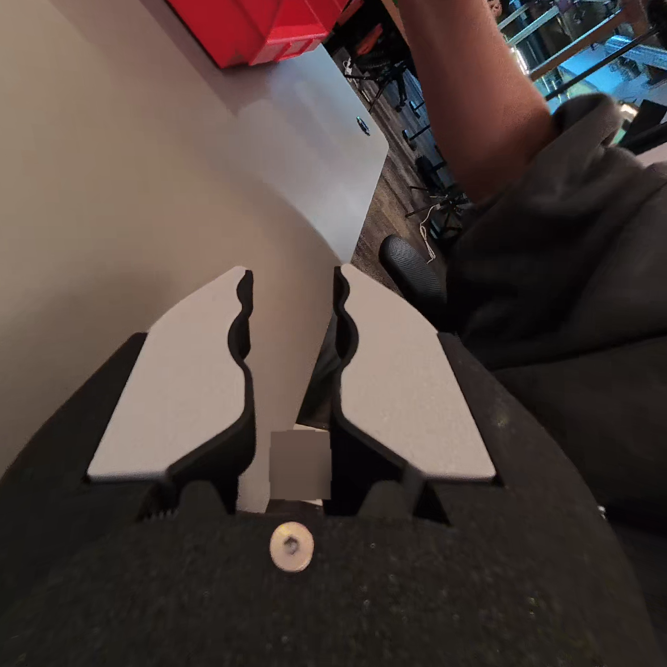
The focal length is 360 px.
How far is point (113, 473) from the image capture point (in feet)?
0.20

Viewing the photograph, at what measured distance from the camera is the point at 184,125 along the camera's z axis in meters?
0.24

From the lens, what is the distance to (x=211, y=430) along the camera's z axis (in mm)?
69

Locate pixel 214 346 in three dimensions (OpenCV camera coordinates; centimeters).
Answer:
(-3.0, 0.3, 8.7)

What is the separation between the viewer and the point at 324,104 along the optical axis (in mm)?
456

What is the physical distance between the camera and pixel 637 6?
14.664 feet

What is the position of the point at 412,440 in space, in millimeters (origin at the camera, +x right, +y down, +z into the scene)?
(14, 19, 71)

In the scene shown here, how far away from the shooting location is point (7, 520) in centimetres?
5.4

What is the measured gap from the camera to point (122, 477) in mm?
61

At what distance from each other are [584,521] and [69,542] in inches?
3.05

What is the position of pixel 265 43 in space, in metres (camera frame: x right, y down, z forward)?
(-0.057, -0.240, 0.268)

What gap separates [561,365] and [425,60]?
280 millimetres

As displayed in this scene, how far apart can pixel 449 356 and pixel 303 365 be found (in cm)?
17.7

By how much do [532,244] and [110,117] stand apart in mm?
332

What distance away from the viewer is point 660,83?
4.67 meters

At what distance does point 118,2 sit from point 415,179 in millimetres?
3501

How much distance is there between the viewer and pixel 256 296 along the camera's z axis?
9.55 inches

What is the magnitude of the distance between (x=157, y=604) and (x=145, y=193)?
0.692ft
